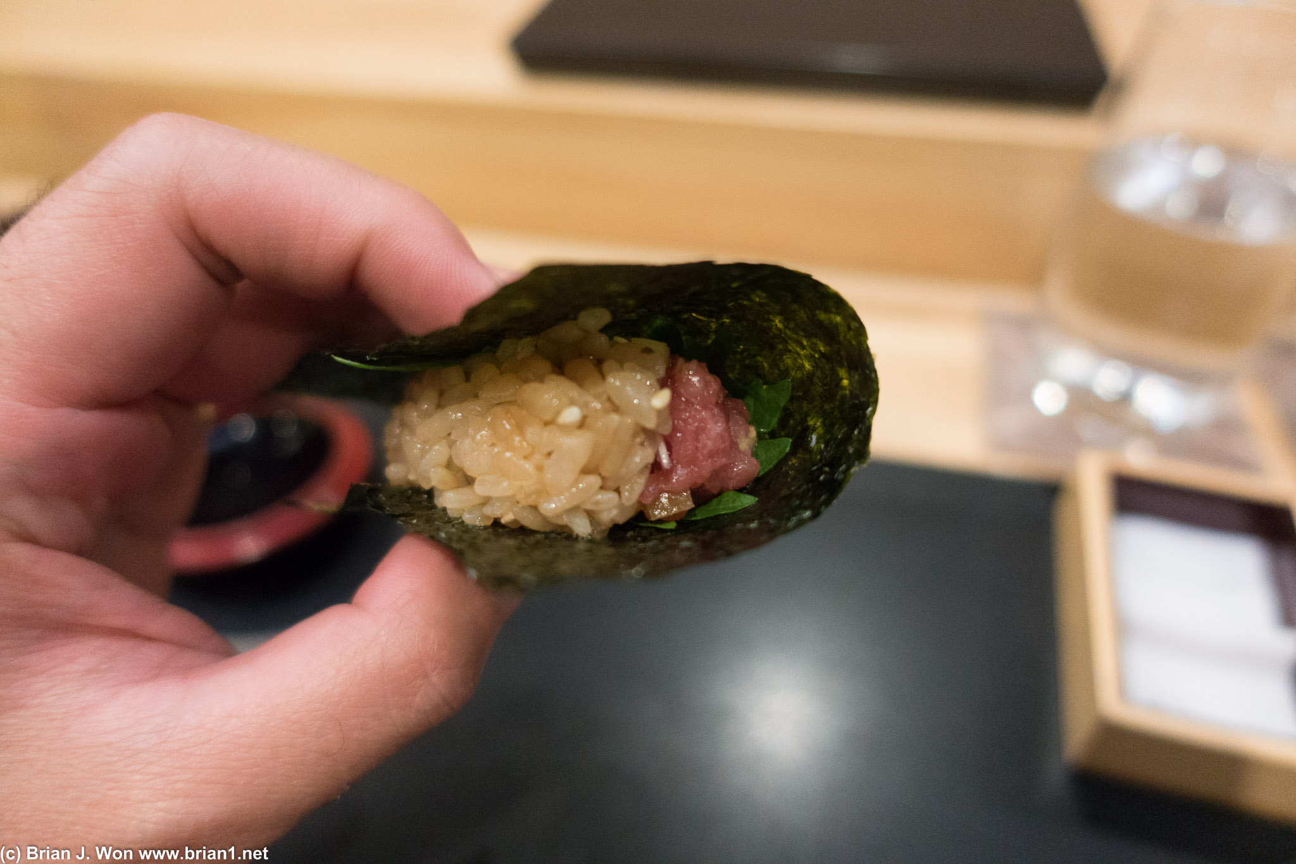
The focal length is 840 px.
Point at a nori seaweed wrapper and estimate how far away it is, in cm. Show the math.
Pixel: (692, 328)
Edge pixels: (354, 487), (871, 367)
Span in the image = √((871 − 354)² + (487 − 367)²) = 531 px
Physical span ≈ 7.5 cm
Depth = focal length × physical span ÷ span in the image = 840 × 7.5 ÷ 531 = 11.9 cm
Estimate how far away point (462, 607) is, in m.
0.12
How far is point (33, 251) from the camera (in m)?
0.12
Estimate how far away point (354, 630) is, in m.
0.11
